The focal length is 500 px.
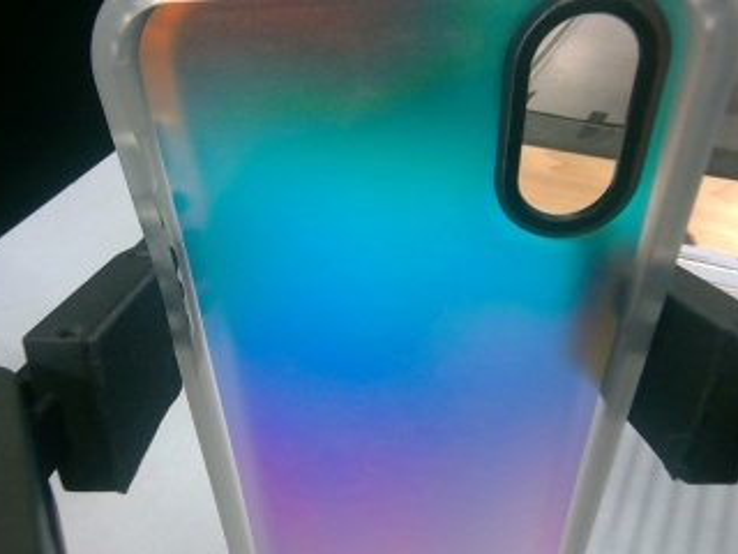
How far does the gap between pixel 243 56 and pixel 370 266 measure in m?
0.032

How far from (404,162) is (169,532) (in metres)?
0.282

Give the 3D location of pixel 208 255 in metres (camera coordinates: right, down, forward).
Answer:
(-0.023, -0.003, 0.072)

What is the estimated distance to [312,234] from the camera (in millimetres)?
70

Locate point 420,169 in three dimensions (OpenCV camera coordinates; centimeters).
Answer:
(0.7, -1.4, 6.5)

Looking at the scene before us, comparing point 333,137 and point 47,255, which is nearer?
point 333,137

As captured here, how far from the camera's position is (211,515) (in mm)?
273

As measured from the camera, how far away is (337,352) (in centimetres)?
7.9

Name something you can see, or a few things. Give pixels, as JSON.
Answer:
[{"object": "iridescent phone case", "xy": [400, 312]}]

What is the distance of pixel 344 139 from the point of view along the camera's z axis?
0.064 meters

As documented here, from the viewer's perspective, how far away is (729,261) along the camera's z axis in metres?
0.326

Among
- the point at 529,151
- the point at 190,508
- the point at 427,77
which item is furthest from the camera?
the point at 529,151

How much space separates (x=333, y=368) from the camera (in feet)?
0.264

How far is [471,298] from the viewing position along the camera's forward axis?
73mm

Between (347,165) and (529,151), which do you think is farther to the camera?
(529,151)

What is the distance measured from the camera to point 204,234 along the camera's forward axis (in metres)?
0.070
